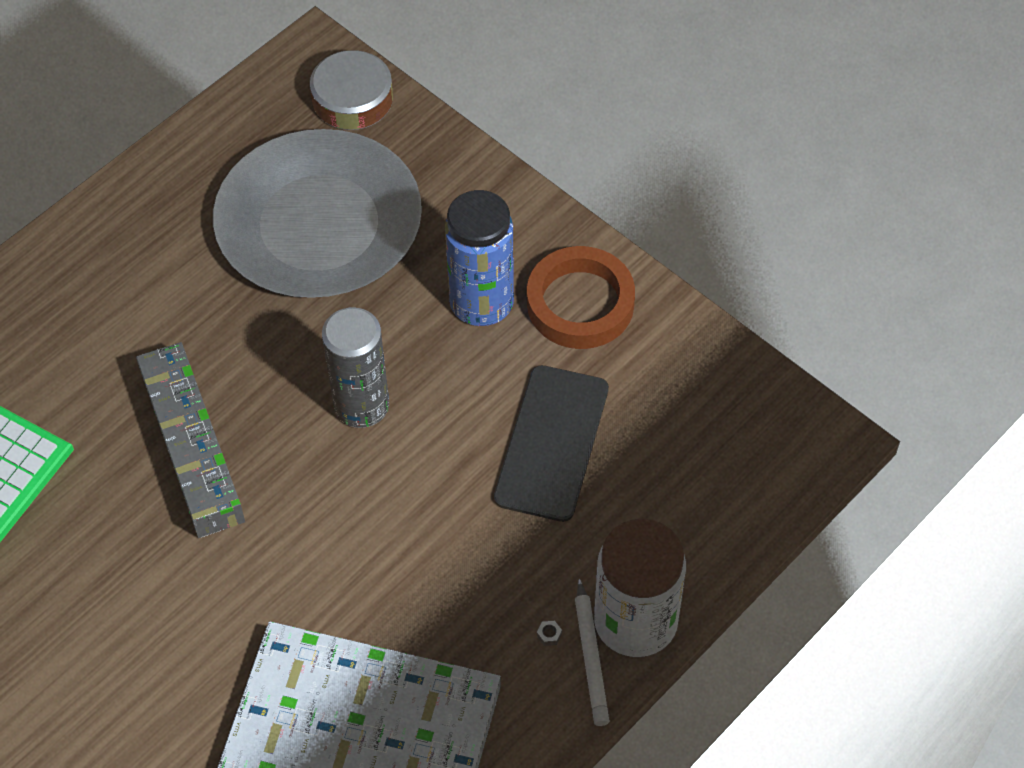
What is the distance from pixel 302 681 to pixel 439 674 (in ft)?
0.391

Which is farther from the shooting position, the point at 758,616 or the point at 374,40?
the point at 374,40

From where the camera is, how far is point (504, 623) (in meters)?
1.778

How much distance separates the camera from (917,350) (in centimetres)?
283.4

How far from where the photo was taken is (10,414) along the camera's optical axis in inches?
74.03

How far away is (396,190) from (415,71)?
1.137 meters

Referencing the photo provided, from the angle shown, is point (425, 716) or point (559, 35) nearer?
point (425, 716)

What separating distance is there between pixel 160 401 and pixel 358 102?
398mm

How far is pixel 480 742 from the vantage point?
1.696 m

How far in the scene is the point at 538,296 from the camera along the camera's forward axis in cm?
193.4

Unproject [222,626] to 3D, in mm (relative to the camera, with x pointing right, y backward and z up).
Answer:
(-260, -1779, -217)

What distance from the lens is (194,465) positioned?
5.986 ft

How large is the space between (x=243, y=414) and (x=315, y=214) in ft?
0.787

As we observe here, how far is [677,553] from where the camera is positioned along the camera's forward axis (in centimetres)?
166.5

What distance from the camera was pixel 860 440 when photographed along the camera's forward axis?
1874 mm

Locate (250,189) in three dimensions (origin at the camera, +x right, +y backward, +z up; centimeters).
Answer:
(-26.6, -202.0, 19.8)

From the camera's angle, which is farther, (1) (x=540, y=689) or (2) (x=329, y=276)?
(2) (x=329, y=276)
